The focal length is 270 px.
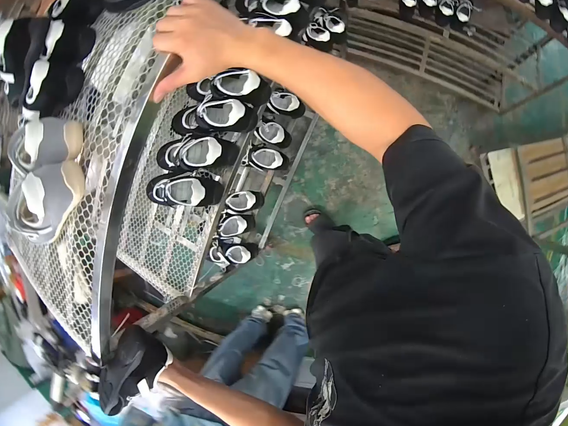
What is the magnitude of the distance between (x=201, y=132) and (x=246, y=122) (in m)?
0.109

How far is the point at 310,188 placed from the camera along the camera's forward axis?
1.497m

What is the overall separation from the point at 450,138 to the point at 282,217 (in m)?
1.086

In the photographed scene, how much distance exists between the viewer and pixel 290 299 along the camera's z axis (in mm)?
1555

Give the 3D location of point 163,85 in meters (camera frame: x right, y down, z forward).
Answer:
(-0.157, -0.155, 0.283)

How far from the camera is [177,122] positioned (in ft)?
2.009

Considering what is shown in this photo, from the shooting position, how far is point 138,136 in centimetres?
29.4

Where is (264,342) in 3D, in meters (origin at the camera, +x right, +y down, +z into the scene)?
(-0.129, 0.716, 1.353)

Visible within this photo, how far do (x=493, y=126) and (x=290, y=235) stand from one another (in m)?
1.432

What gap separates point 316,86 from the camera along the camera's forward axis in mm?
291

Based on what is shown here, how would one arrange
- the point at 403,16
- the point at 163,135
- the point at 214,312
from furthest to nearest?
the point at 214,312
the point at 403,16
the point at 163,135

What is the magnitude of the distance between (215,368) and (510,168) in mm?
1901

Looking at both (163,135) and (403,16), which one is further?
(403,16)

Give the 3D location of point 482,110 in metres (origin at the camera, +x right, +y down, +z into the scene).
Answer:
(1.143, -0.596, 1.150)

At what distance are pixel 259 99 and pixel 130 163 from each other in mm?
376

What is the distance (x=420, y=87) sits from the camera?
1275 mm

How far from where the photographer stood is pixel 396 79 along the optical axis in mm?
1303

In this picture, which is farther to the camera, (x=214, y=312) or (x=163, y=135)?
(x=214, y=312)

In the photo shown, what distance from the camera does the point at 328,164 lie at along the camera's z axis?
142.0 cm

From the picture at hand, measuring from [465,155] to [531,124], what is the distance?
0.613m

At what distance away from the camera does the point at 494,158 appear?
112.7cm

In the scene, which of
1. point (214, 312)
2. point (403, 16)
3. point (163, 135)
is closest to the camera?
point (163, 135)
